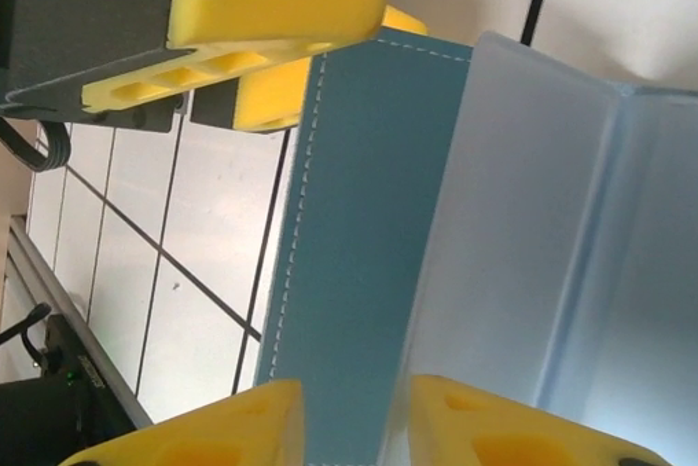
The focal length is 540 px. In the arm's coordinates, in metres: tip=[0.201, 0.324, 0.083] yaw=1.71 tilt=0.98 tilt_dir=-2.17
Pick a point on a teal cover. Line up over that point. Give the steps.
Teal cover: pixel (345, 254)
Where the gripper would land: (509, 369)
Error right in the picture ~ -0.014 m
Error up in the picture ~ 0.026 m
Picture right, in the arm's axes = (cos(yaw), sin(yaw)) = (cos(1.71), sin(1.71)) = (-0.139, 0.990)
Picture up, in the arm's axes = (-sin(yaw), cos(yaw)) = (-0.990, -0.139)
Move = error right * picture right + error up * picture up = -0.014 * (-0.139, 0.990) + 0.026 * (-0.990, -0.139) = (-0.024, -0.017) m
Goal = tip + move = (0.201, 0.324) + (-0.024, -0.017) = (0.177, 0.307) m
Length of the move = sqrt((-0.024)**2 + (-0.017)**2) = 0.029 m
Lined up already (within 0.02 m)? 0.029 >= 0.02, so no
